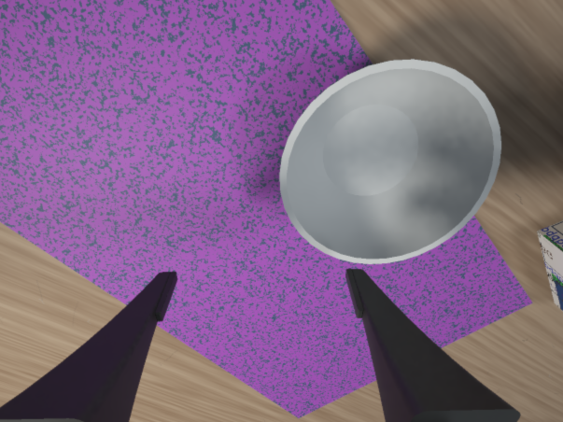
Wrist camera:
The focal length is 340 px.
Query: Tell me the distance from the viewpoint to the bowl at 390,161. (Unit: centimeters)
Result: Approximately 17.4 cm
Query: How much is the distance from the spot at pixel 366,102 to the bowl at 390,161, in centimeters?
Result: Approximately 3.5 cm
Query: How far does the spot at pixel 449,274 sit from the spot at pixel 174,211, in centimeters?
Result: Approximately 17.6 cm
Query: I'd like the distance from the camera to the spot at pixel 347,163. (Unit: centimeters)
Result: Approximately 17.4 cm
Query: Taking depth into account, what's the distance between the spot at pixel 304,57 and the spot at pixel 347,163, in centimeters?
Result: Approximately 5.5 cm
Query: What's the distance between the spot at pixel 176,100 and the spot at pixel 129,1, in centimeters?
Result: Approximately 4.2 cm
